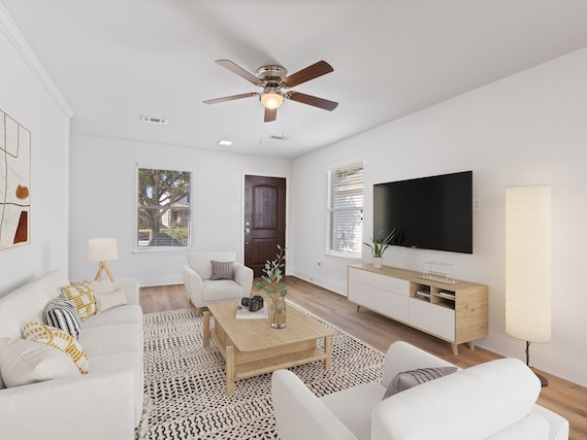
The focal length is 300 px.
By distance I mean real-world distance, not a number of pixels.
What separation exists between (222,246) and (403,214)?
11.9ft

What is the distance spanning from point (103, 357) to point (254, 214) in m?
4.74

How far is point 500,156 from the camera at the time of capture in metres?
3.08

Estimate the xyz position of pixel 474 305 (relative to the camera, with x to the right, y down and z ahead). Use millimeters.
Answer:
(1748, 834, 3046)

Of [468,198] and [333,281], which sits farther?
[333,281]

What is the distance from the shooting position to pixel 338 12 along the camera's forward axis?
2057 millimetres

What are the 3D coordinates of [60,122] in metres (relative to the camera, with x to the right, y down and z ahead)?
(-2.86, -1.20, 3.58)

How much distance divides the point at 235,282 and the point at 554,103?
3830mm

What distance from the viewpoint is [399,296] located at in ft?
11.5

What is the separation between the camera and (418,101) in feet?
11.8

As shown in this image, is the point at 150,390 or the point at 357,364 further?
the point at 357,364

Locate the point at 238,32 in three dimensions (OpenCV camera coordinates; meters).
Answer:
(-0.41, -1.39, 2.23)

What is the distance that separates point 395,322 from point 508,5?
3238 mm

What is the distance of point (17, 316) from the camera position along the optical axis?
1646mm

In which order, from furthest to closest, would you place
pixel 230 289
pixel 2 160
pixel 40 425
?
pixel 230 289 → pixel 2 160 → pixel 40 425

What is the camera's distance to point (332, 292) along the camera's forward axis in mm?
5369

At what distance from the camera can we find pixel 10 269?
2.17 m

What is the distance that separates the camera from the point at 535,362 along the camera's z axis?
2.82 m

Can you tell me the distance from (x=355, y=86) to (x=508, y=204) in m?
1.79

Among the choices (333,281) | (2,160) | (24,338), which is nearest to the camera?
(24,338)

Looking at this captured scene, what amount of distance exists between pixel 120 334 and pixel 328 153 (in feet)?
14.7

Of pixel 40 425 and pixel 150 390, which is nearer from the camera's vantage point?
pixel 40 425

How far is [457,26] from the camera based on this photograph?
2.22 metres
